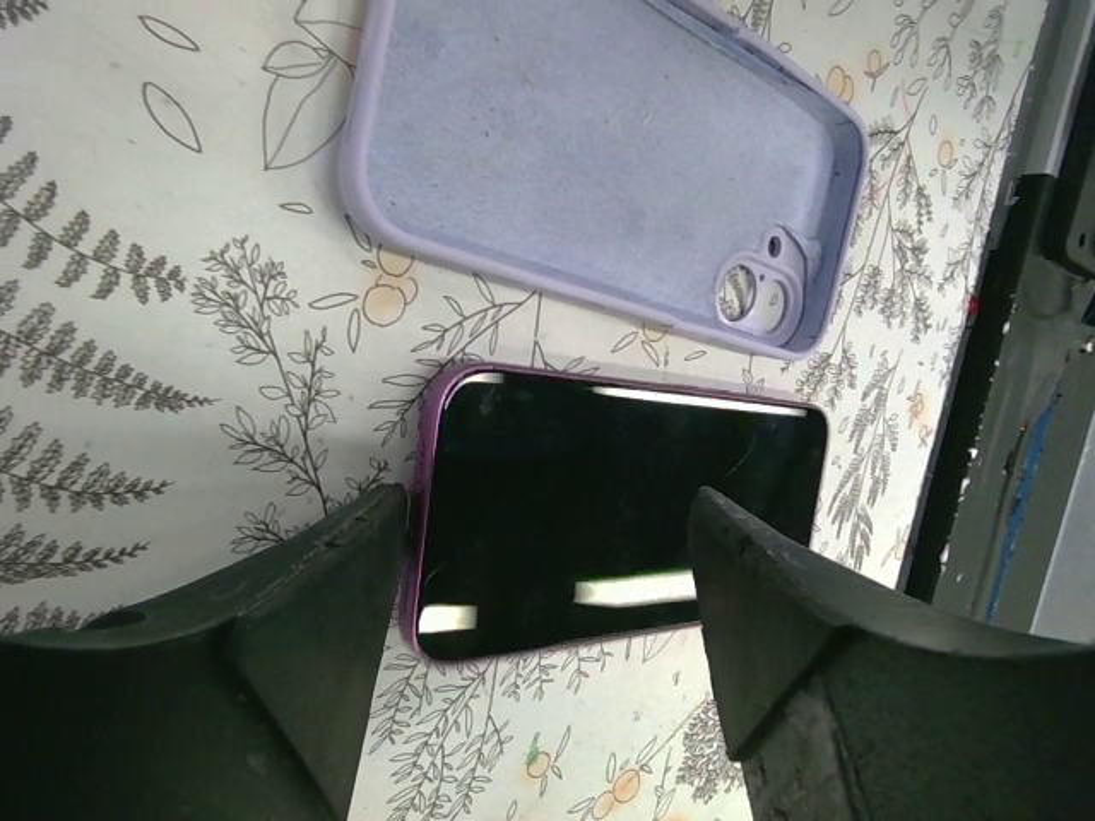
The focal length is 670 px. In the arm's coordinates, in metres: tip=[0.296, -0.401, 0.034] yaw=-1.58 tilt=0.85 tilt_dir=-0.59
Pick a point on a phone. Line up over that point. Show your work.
Phone: at (556, 483)
Spot straight below the gripper: (511, 487)
Error right in the picture ≈ 0.013 m
Error up in the picture ≈ -0.001 m
Picture right, in the arm's axes = (cos(yaw), sin(yaw)) = (cos(-1.58), sin(-1.58)) = (-0.009, -1.000)
Picture up, in the arm's axes = (-sin(yaw), cos(yaw)) = (1.000, -0.009)
Move = error right × picture right + error up × picture up = 0.013 × (-0.009, -1.000) + (-0.001) × (1.000, -0.009) = (-0.001, -0.013) m
Target = tip + move = (0.296, -0.401) + (-0.001, -0.013) = (0.295, -0.414) m
Length of the move = √((-0.001)² + (-0.013)²) = 0.013 m
Lined up before moving (within 0.02 m)? 0.013 < 0.02, so yes
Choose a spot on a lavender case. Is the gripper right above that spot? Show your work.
Lavender case: at (618, 154)
Spot straight below the gripper: (511, 487)
Error right in the picture ≈ 0.031 m
Error up in the picture ≈ 0.079 m
Picture right, in the arm's axes = (cos(yaw), sin(yaw)) = (cos(-1.58), sin(-1.58)) = (-0.009, -1.000)
Picture up, in the arm's axes = (-sin(yaw), cos(yaw)) = (1.000, -0.009)
Move = error right × picture right + error up × picture up = 0.031 × (-0.009, -1.000) + 0.079 × (1.000, -0.009) = (0.079, -0.032) m
Target = tip + move = (0.296, -0.401) + (0.079, -0.032) = (0.375, -0.433) m
Length of the move = √(0.079² + (-0.032)²) = 0.085 m
Lined up (within 0.02 m)? 0.085 ≥ 0.02, so no
